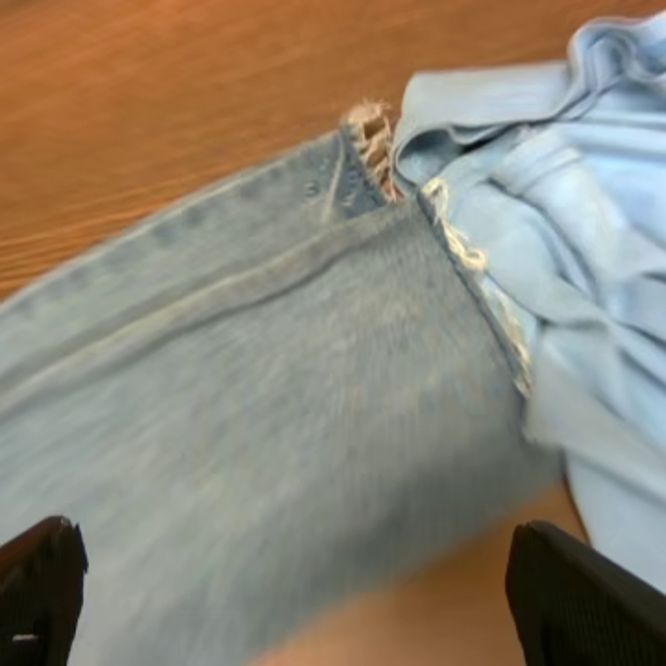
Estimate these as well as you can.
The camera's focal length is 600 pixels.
| the jeans near 235,396 lateral side vs the fingertips | left |
| fingertip approach distance the jeans near 235,396 | 14.4 cm |
